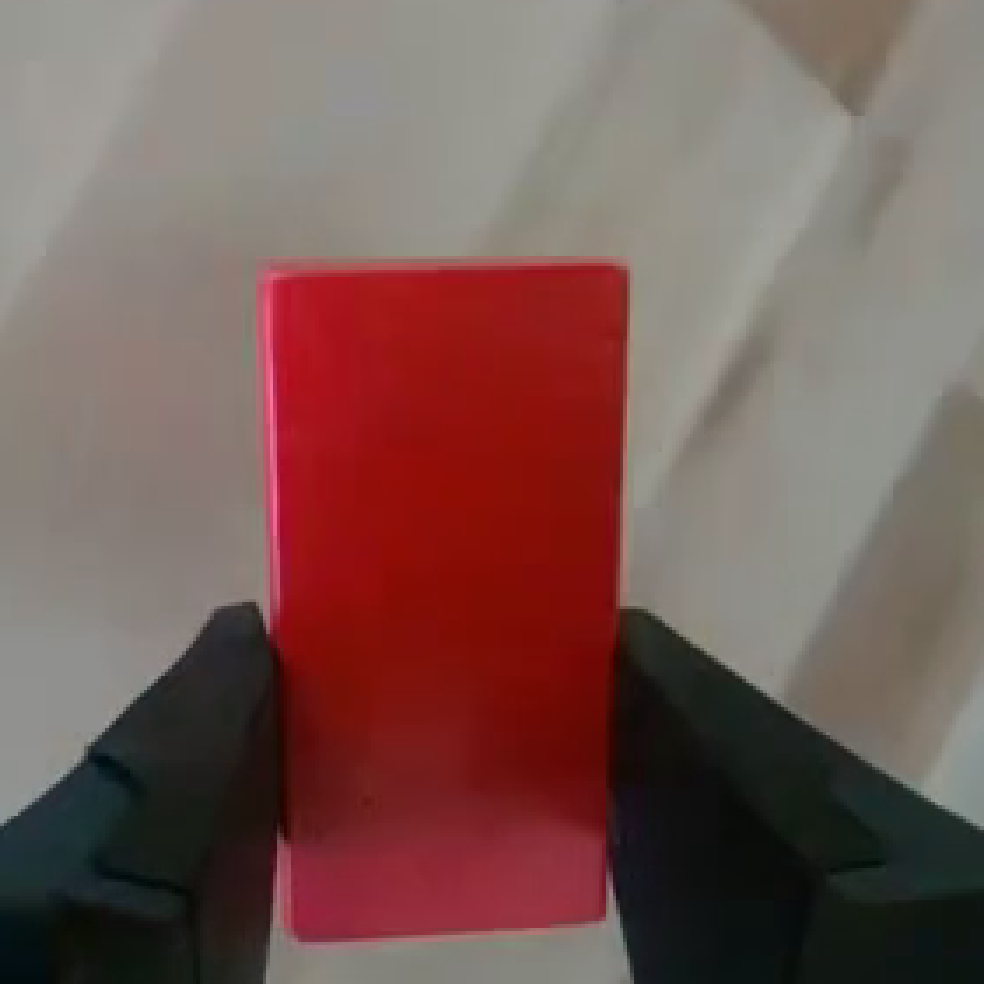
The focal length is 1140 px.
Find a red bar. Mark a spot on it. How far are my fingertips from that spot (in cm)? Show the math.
Where the fingertips would meet: pixel (438, 675), depth ≈ 11.0 cm
Red bar: pixel (439, 593), depth ≈ 9.4 cm
Forward = object depth - fingertip depth = 9.4 - 11.0 = -1.6 cm
Right of the fingertips ≈ -0.1 cm
Down from the fingertips ≈ -0.9 cm
Total distance = sqrt(forward^2 + right^2 + down^2) = sqrt((-1.6)^2 + (-0.1)^2 + (-0.9)^2) = 1.8 cm
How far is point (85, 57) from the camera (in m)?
0.119
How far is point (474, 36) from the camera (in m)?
0.136
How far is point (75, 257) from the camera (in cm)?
12.4
